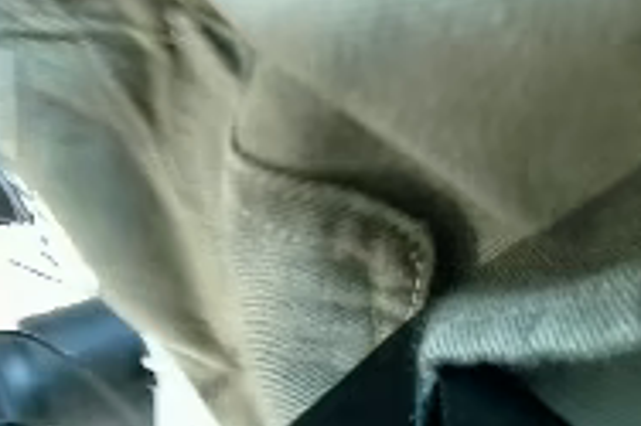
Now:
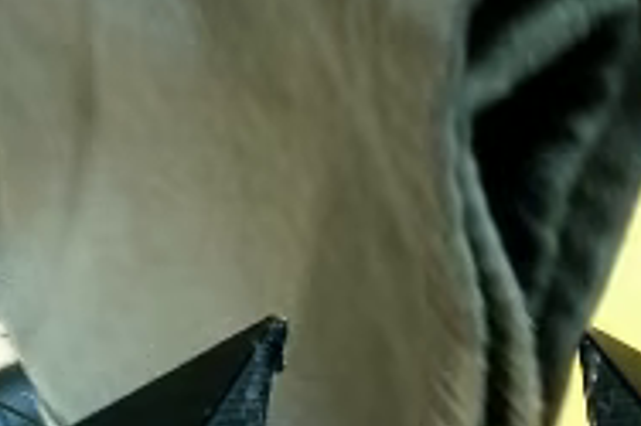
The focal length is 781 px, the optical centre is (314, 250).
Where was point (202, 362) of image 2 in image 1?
on the gripper
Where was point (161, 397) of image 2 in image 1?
on the gripper
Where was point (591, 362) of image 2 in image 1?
on the gripper
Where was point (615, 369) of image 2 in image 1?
on the gripper
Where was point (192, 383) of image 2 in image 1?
on the gripper
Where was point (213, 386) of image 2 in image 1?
on the gripper
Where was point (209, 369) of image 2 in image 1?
on the gripper
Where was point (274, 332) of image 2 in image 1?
on the gripper
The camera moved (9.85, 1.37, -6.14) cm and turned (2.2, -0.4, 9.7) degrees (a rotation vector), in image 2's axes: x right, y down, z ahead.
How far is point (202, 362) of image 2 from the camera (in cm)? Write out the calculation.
Same point in image 1: it moves with the camera, so can't triangulate
Depth ≈ 13.7 cm
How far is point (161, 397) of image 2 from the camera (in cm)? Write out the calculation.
Same point in image 1: it moves with the camera, so can't triangulate
Depth ≈ 12.2 cm
